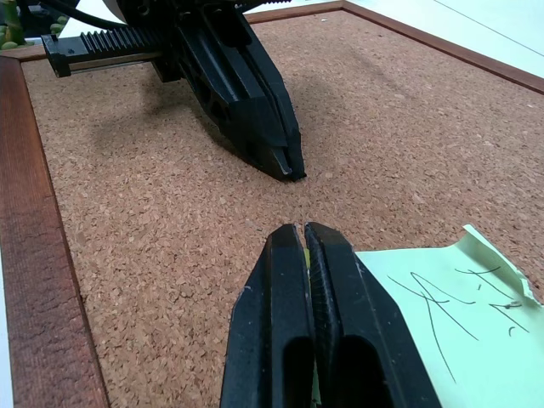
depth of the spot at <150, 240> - 4.4 inches
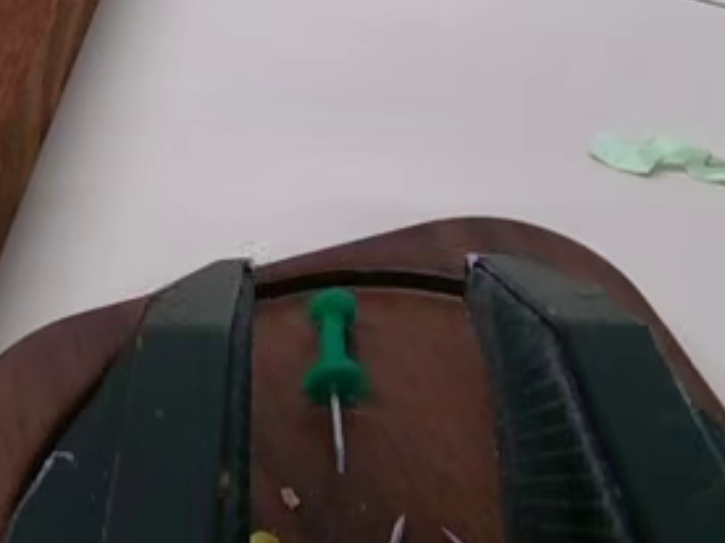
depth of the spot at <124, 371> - 3.0 inches
